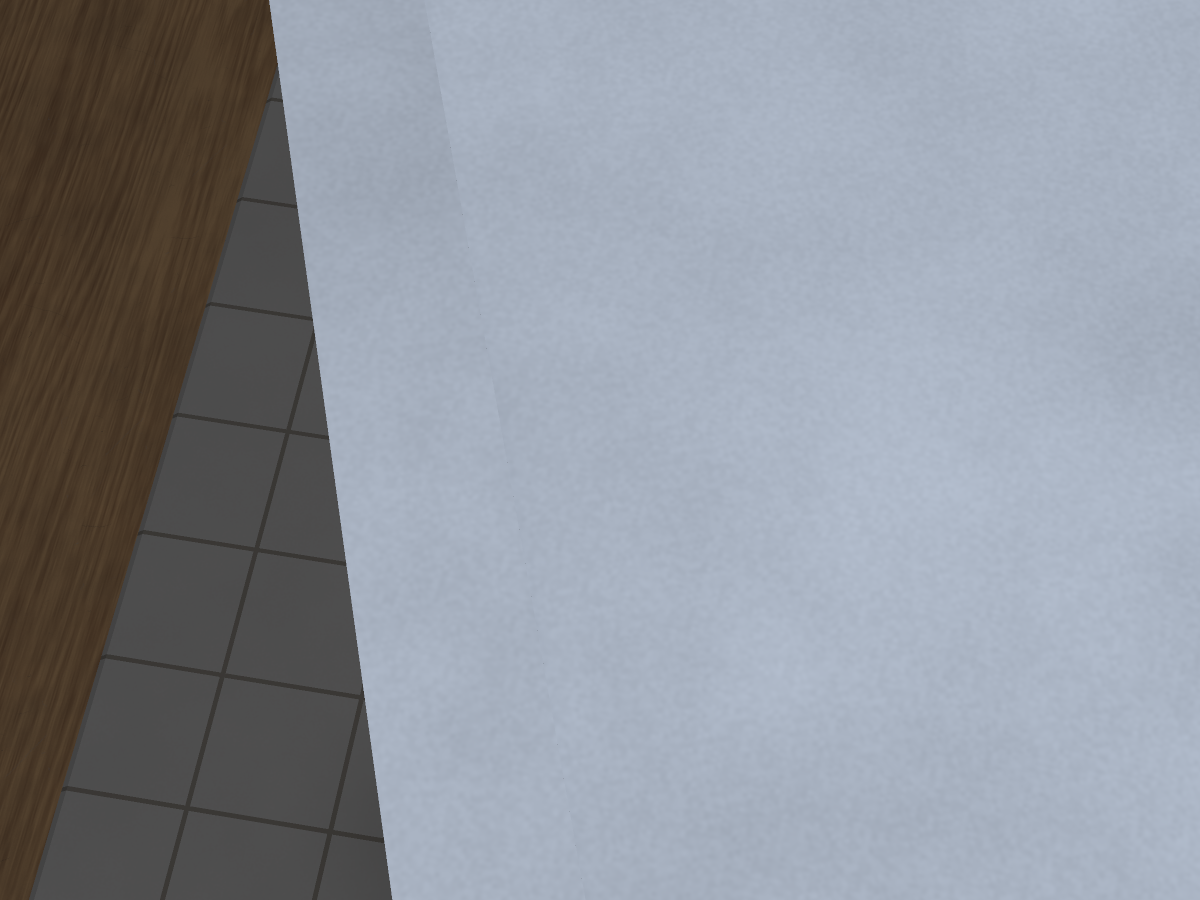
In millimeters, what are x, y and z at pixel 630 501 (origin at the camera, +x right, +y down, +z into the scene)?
(3, 5, 218)

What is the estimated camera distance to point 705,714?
20.7cm

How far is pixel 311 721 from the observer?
67.4cm

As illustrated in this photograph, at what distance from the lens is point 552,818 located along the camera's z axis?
0.20 m

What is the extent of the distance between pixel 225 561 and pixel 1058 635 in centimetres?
51.2

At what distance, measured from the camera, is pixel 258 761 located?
2.189ft

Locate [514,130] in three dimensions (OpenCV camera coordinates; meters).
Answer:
(-0.009, -0.033, 0.239)

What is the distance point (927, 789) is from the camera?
0.20 metres

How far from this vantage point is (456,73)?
0.24m

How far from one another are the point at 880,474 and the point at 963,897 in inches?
1.66

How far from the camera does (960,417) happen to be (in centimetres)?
22.3

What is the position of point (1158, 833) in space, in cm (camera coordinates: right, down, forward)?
(4.9, 3.4, 20.2)

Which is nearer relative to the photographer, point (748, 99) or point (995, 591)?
point (995, 591)

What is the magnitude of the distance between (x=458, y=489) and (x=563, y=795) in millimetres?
32

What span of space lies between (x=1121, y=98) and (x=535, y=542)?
0.266 feet

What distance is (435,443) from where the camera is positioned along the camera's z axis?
220 millimetres

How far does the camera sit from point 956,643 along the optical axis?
0.693ft

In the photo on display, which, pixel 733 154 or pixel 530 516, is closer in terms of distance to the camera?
pixel 530 516

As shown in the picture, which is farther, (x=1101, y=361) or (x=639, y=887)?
(x=1101, y=361)

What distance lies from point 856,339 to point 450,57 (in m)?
0.05

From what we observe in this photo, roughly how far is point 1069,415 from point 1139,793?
39 mm
